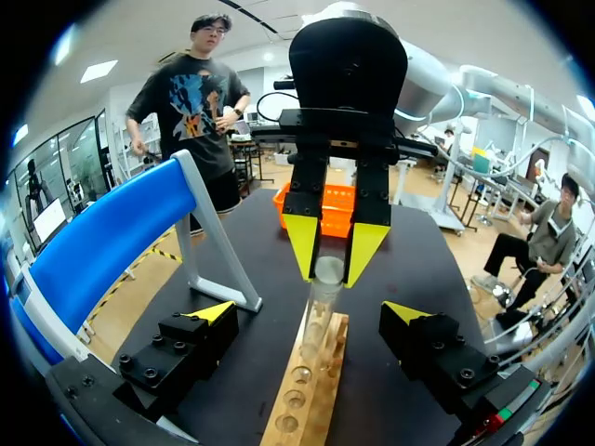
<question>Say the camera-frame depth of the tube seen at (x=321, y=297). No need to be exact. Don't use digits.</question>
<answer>Eleven centimetres.</answer>
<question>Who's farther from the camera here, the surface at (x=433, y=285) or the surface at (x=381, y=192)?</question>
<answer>The surface at (x=433, y=285).</answer>
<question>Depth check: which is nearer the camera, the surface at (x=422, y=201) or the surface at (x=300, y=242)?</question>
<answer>The surface at (x=300, y=242).</answer>
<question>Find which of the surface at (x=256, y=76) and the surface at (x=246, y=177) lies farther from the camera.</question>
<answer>The surface at (x=256, y=76).</answer>
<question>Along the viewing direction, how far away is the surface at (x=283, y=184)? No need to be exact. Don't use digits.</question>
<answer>Two hundred eighty-five centimetres.</answer>
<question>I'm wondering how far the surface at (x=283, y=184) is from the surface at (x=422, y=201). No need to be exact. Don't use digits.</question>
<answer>One hundred ninety-nine centimetres.</answer>
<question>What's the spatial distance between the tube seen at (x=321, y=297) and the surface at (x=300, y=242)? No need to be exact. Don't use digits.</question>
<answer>Four centimetres.</answer>
